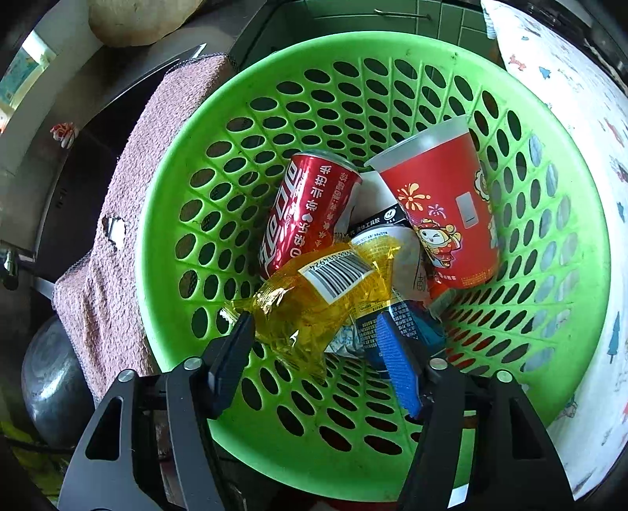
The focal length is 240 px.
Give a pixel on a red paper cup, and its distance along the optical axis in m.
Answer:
(443,204), 0.136 m

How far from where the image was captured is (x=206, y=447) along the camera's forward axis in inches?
1.63

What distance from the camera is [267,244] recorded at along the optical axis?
0.189 m

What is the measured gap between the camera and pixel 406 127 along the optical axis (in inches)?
7.55

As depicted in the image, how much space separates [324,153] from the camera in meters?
0.176

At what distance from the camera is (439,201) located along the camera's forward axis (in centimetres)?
13.6

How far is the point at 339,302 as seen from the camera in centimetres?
12.0

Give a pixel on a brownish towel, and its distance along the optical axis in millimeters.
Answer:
[129,196], 156 millimeters

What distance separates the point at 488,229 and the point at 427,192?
2.12 inches

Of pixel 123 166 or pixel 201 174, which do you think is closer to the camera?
pixel 201 174

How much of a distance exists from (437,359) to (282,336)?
74 millimetres

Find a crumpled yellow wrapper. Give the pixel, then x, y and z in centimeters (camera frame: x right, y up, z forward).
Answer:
(310,310), at (-0.3, -2.8, 11.7)

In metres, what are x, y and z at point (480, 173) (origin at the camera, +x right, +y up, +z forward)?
(0.109, 0.053, 0.128)

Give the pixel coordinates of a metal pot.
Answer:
[51,377]

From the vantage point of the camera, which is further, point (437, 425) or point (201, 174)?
point (201, 174)

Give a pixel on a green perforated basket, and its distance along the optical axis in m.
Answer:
[157,220], 0.113 m

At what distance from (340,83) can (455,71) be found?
9.1cm

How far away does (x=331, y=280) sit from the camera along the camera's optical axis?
0.391ft

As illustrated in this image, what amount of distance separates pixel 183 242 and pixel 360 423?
0.145m

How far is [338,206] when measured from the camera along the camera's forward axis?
0.598 ft

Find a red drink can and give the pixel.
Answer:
(306, 212)

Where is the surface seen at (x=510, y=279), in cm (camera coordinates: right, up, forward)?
(15.4, -2.0, 14.6)

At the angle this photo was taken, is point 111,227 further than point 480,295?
No
